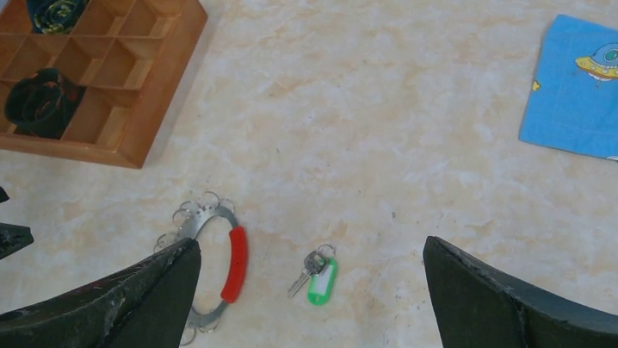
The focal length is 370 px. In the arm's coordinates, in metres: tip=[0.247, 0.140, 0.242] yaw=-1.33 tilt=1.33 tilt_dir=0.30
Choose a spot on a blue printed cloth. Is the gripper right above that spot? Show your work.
Blue printed cloth: at (611, 87)
Spot straight below the gripper: (368, 319)
Offset right in the image ~ 0.264 m
Offset up in the image ~ 0.216 m
Image right, in the arm's axes = (cos(yaw), sin(yaw)) = (cos(-1.33), sin(-1.33)) = (0.238, -0.971)
Image up, in the arm's axes = (-sin(yaw), cos(yaw)) = (0.971, 0.238)
Move = offset right * image right + offset up * image up = 0.264 * (0.238, -0.971) + 0.216 * (0.971, 0.238) = (0.273, -0.205) m
New position = tip + move = (0.247, 0.140) + (0.273, -0.205) = (0.520, -0.065) m
Distance to move = sqrt(0.273**2 + (-0.205)**2) = 0.341 m
Lined up (within 0.02 m)? 0.341 >= 0.02, so no
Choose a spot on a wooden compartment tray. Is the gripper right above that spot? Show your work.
Wooden compartment tray: at (69, 147)
Spot straight below the gripper: (368, 319)
Offset right in the image ~ -0.354 m
Offset up in the image ~ 0.204 m
Image right, in the arm's axes = (cos(yaw), sin(yaw)) = (cos(-1.33), sin(-1.33)) = (0.238, -0.971)
Image up, in the arm's axes = (-sin(yaw), cos(yaw)) = (0.971, 0.238)
Move = offset right * image right + offset up * image up = -0.354 * (0.238, -0.971) + 0.204 * (0.971, 0.238) = (0.114, 0.392) m
New position = tip + move = (0.247, 0.140) + (0.114, 0.392) = (0.361, 0.532) m
Distance to move = sqrt(0.114**2 + 0.392**2) = 0.408 m
Lined up (within 0.02 m)? 0.408 >= 0.02, so no
